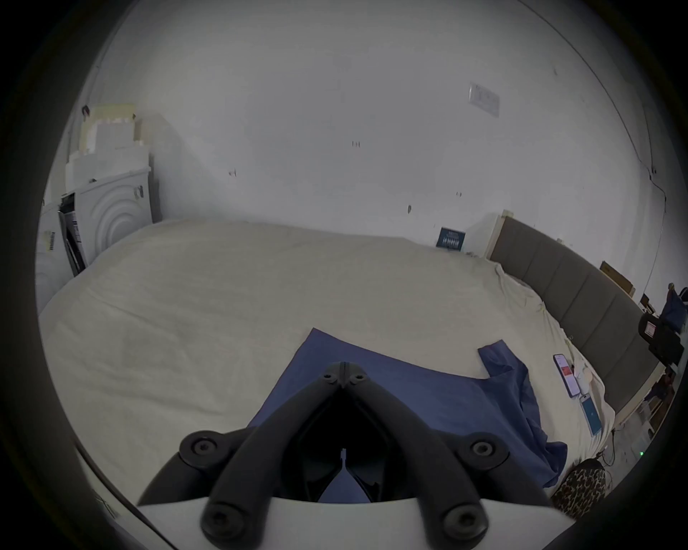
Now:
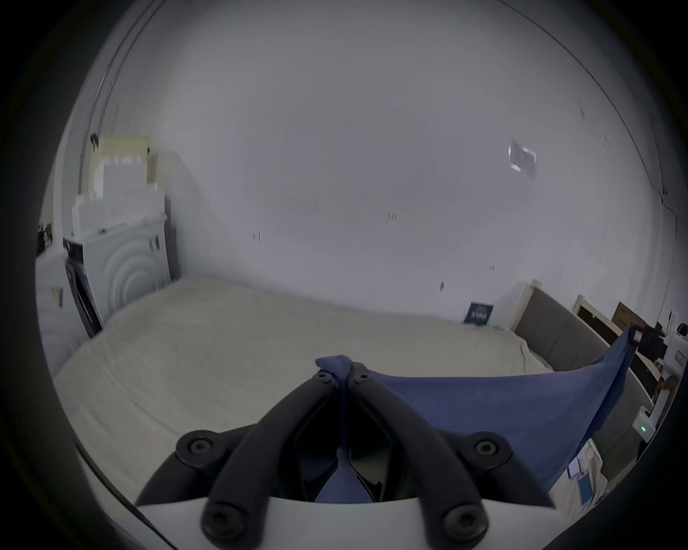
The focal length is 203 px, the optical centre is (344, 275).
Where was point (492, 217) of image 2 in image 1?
[454, 145]
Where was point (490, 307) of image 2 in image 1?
[462, 234]
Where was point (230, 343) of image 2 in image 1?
[202, 251]
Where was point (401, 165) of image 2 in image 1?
[363, 99]
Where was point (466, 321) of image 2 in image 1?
[437, 246]
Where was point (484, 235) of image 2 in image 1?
[448, 162]
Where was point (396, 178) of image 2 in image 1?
[359, 110]
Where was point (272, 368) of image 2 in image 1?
[238, 263]
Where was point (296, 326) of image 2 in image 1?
[266, 238]
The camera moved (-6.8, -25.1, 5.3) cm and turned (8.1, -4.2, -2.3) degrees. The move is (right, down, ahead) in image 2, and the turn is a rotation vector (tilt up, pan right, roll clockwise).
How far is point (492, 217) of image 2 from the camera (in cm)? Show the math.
Same point in image 1: (454, 145)
Lens distortion: too large to triangulate
Depth ≈ 81.3 cm
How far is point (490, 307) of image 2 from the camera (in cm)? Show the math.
Same point in image 1: (462, 234)
Lens distortion: too large to triangulate
Depth ≈ 99.1 cm
